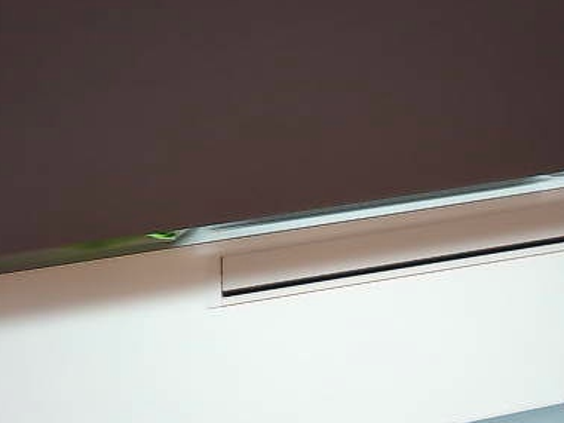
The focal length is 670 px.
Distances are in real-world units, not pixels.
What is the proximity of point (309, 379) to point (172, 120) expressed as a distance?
311 mm

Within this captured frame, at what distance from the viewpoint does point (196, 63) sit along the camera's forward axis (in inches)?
25.01

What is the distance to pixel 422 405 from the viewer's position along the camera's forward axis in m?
0.402

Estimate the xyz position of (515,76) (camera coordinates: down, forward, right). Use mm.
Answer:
(-136, 667, 234)

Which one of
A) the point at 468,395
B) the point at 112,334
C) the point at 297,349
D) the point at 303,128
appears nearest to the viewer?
the point at 468,395

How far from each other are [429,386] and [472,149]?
1.124 feet

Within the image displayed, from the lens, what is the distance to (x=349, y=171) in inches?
27.16

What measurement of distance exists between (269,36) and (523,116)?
27.2 cm

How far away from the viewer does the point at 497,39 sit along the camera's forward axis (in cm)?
65.1

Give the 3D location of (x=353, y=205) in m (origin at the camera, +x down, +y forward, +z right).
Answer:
(-0.007, 0.738, 0.079)

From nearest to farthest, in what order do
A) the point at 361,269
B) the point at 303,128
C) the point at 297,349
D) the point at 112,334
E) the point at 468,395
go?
the point at 468,395
the point at 297,349
the point at 112,334
the point at 361,269
the point at 303,128

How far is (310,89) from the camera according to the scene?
0.654 meters

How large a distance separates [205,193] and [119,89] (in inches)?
4.98

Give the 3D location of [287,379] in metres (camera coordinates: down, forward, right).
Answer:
(0.113, 0.449, 0.003)

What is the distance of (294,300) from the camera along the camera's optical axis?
21.89 inches

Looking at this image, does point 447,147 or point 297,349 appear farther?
point 447,147

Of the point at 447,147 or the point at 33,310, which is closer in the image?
the point at 33,310

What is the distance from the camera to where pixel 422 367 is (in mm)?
440

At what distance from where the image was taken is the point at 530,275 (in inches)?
21.38

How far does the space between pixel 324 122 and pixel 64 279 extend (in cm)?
29.3

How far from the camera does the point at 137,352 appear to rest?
20.18 inches

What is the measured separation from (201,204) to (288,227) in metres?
0.096

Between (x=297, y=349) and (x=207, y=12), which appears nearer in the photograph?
(x=297, y=349)
